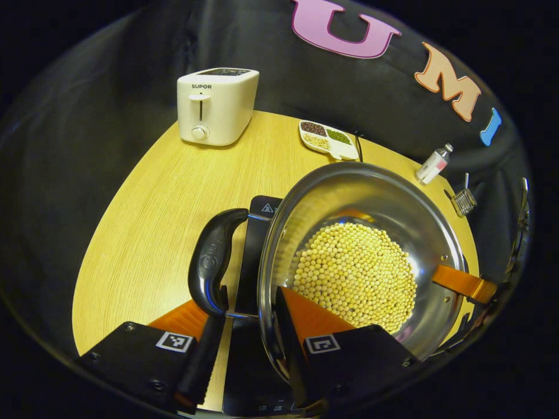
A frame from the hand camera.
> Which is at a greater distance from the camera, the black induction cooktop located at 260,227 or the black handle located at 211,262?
The black induction cooktop
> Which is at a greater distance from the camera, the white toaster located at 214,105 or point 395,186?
The white toaster located at 214,105
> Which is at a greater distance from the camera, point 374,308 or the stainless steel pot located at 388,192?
The stainless steel pot located at 388,192
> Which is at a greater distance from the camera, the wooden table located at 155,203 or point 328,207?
The wooden table located at 155,203
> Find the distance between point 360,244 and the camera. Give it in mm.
Roughly 212 mm
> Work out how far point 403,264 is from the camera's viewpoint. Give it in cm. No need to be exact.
Roughly 21 cm
